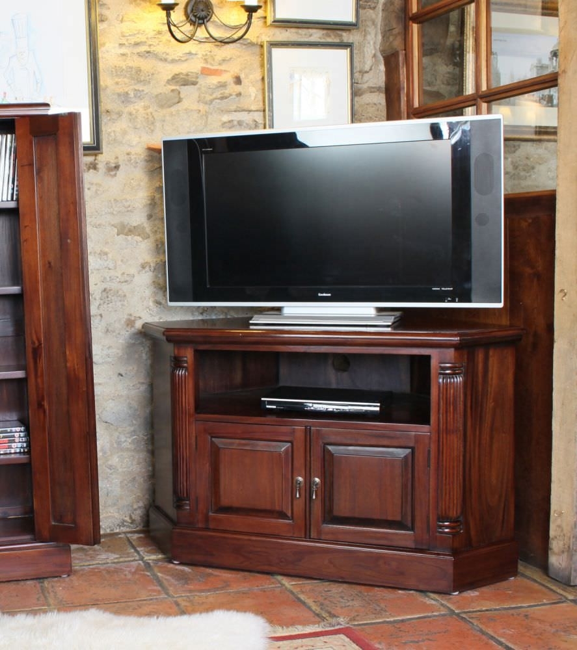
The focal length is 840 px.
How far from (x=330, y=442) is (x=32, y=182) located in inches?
51.6

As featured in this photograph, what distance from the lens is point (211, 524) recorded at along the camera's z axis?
9.69 feet

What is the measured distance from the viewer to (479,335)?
8.66 feet

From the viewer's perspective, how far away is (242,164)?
3025mm

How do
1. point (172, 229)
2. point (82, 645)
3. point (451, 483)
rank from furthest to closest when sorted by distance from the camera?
point (172, 229) > point (451, 483) > point (82, 645)

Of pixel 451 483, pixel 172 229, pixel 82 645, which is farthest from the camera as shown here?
pixel 172 229

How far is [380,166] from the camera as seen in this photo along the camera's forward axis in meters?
2.86

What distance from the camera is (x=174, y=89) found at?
331 cm

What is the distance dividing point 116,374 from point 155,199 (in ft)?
2.34

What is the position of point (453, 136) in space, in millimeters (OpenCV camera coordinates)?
(545, -623, 2762)

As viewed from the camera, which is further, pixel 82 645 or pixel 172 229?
pixel 172 229

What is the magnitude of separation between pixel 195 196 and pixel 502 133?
1115 millimetres

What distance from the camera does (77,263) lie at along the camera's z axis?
2.78 metres

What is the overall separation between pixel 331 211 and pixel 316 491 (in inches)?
38.2

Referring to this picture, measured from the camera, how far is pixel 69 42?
3.14m

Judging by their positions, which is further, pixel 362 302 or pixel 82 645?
pixel 362 302

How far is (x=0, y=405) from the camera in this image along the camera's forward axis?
309cm

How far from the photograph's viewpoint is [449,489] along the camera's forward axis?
267cm

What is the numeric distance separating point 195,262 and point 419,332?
94cm

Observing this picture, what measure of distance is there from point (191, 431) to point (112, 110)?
4.25ft

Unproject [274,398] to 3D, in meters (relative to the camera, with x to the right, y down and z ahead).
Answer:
(-0.05, 0.26, 2.95)

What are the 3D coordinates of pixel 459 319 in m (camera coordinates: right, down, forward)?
(0.65, -0.02, 3.20)
